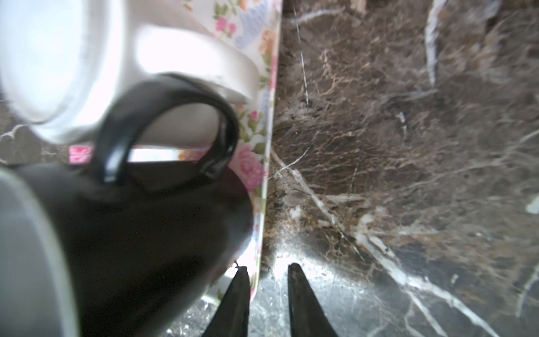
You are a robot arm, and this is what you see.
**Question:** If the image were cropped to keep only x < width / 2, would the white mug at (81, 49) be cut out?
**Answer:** no

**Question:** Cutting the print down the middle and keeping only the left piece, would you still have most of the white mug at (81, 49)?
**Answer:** yes

